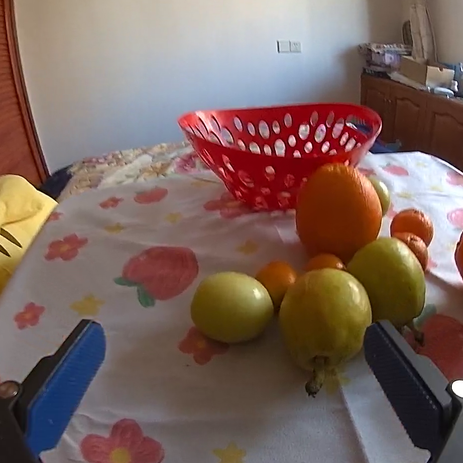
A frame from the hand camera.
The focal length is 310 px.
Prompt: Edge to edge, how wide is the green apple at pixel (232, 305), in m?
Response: Somewhere near 0.052 m.

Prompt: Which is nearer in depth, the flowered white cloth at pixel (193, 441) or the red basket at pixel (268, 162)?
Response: The flowered white cloth, by the look of it.

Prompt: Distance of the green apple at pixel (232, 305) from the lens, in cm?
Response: Roughly 19.1 cm from the viewpoint.

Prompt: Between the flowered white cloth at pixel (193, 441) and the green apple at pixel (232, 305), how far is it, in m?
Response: They're about 0.090 m apart.

